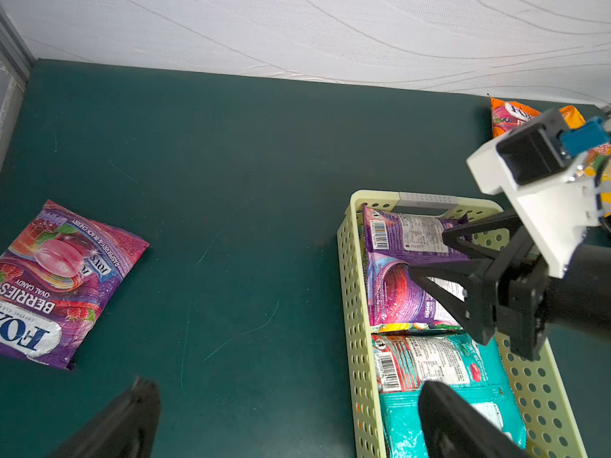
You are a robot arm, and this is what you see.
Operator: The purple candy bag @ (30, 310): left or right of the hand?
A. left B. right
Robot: A.
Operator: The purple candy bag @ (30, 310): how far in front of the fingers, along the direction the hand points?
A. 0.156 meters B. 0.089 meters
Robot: A.
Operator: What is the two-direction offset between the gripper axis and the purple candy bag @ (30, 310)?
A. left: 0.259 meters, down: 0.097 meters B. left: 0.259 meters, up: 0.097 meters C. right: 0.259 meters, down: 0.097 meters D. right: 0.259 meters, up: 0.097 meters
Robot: A.
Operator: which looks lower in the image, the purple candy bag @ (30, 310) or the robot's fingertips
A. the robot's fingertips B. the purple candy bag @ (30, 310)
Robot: A.
